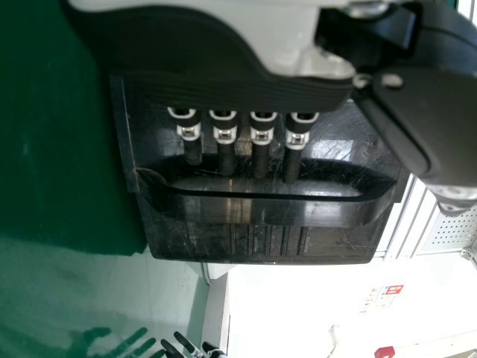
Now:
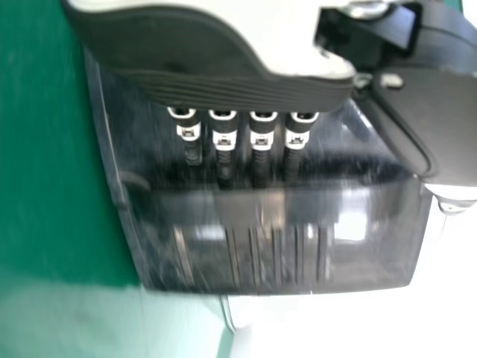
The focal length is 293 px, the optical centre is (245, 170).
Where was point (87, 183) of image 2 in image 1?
[107, 175]
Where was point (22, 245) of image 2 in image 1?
[66, 247]
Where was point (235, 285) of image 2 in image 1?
[231, 254]
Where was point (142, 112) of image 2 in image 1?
[163, 116]
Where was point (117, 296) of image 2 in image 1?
[130, 265]
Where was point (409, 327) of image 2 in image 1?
[364, 277]
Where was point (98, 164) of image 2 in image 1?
[114, 154]
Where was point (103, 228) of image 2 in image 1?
[120, 210]
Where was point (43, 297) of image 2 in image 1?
[83, 284]
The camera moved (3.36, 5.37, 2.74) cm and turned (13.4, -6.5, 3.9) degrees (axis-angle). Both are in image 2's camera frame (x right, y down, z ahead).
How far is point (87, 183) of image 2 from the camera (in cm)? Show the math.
In image 1: (107, 175)
Lens distortion: too large to triangulate
Depth: about 20.1 cm
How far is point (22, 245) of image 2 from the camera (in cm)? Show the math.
In image 1: (66, 247)
Lens distortion: too large to triangulate
Depth: about 13.4 cm
